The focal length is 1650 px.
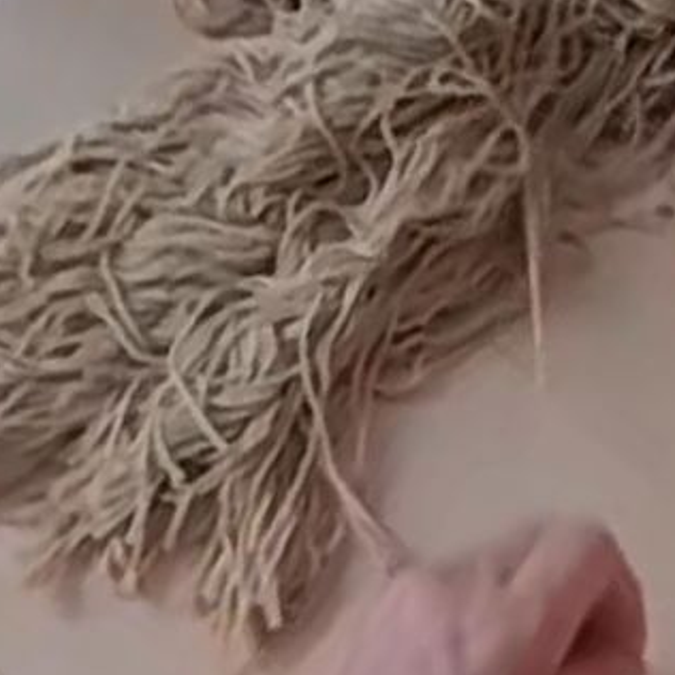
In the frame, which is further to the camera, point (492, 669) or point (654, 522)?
point (654, 522)

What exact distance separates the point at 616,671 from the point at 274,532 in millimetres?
130

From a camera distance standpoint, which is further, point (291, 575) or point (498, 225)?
point (498, 225)

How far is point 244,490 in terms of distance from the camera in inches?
20.90

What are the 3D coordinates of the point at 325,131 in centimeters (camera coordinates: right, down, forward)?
(-0.4, -7.1, 57.8)

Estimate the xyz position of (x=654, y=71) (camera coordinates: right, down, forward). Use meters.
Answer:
(0.118, -0.099, 0.616)

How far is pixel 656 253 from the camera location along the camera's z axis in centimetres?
59.5

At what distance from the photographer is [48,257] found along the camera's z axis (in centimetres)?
57.3

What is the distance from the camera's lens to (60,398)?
554 millimetres

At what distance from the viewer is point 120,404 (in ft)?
1.813

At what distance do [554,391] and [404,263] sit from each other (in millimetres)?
69

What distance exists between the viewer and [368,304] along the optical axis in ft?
1.832

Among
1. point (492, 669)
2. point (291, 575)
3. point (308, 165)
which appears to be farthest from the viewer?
point (308, 165)

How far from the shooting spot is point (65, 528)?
53.7 centimetres

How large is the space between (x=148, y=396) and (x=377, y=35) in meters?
0.150

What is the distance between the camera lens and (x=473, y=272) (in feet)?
1.891

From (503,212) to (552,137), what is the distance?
0.134ft

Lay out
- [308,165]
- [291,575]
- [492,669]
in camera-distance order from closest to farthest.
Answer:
[492,669], [291,575], [308,165]

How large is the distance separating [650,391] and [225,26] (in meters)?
0.222

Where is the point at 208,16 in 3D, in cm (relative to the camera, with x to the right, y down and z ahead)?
(-4.9, -12.4, 65.4)

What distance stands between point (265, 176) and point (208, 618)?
154 millimetres

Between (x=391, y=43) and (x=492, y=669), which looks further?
(x=391, y=43)

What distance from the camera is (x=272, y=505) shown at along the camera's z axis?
53.1 centimetres
